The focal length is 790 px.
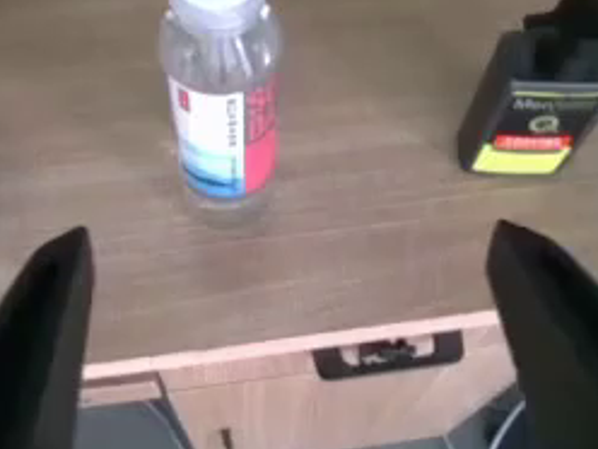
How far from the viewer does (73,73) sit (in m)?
0.558

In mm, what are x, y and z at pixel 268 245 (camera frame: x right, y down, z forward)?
(-21, 14, 514)

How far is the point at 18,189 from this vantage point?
0.517 metres

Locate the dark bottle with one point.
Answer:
(546, 88)

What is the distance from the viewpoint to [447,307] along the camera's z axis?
505 millimetres

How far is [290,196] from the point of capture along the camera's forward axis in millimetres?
528

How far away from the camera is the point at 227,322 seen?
49.0 cm

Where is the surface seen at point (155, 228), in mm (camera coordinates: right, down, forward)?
(-96, 3, 513)

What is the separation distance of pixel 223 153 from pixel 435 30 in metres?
0.234

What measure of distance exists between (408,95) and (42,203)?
0.865 ft

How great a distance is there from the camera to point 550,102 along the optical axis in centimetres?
46.3

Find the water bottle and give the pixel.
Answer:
[218,78]

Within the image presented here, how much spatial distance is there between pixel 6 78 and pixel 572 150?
0.385 metres

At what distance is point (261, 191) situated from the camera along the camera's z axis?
1.733ft

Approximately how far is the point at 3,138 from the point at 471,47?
1.107ft

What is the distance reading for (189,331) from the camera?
1.594ft
